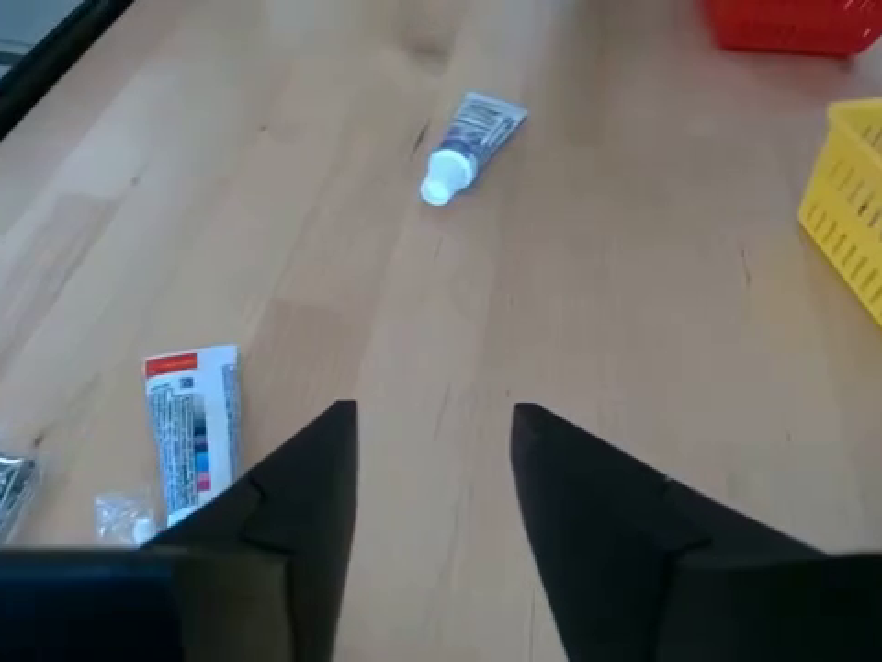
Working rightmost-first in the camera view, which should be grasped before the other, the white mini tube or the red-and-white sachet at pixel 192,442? the white mini tube
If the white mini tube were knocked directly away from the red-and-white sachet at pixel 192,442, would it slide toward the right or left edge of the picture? right
